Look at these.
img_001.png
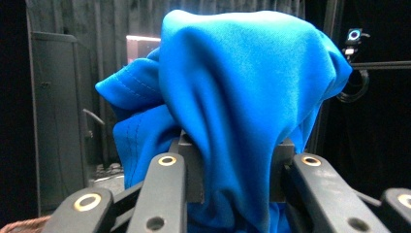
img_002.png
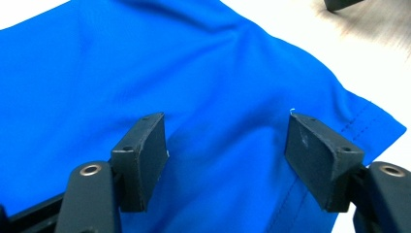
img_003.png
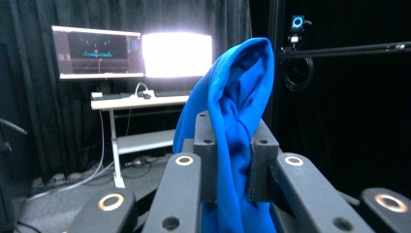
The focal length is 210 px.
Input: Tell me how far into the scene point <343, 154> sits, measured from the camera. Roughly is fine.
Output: Depth: 120 centimeters.
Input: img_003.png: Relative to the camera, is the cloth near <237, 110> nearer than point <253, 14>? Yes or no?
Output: yes
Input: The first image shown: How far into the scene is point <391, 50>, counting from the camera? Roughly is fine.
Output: About 117 centimeters from the camera.
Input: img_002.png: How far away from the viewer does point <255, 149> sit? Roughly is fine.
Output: I'd say 10 centimeters.
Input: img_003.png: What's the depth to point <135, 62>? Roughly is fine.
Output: Estimated at 169 centimeters.
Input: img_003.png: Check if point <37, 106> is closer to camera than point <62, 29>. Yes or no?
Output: no
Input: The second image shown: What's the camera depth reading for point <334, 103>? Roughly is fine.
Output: Approximately 12 centimeters.
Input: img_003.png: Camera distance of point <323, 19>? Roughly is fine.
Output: The depth is 119 centimeters.
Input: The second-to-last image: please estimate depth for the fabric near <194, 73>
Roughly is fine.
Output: The camera is 13 centimeters from the fabric near <194, 73>.
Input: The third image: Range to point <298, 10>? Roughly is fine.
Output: Somewhere near 130 centimeters.
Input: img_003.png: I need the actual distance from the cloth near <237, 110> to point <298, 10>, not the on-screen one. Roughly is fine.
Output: Around 148 centimeters.
